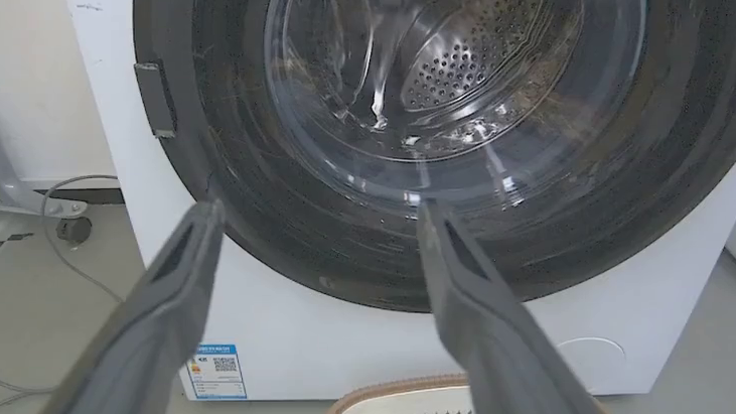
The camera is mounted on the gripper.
In this image, the depth of the surface at column 275, row 219 is roughly 0.450 metres.
The z-distance from the camera to the surface at column 426, row 407 is 0.550 metres.
The image puts the surface at column 292, row 286 at a depth of 0.535 metres.
The depth of the surface at column 480, row 25 is 0.433 metres.
The depth at the surface at column 98, row 191 is 1.067 metres.
For the surface at column 50, row 323 versus the surface at column 64, row 239, closer to the camera is the surface at column 50, row 323.
